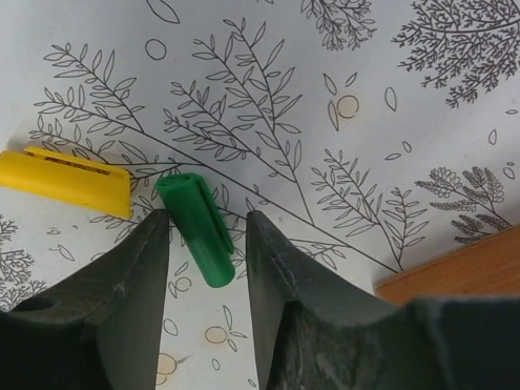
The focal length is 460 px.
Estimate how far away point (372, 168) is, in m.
0.153
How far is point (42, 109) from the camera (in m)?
0.137
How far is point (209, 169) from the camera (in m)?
0.148
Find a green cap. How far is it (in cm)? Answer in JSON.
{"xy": [190, 206], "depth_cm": 14.5}
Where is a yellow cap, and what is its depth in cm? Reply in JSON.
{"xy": [66, 178], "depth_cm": 13.7}
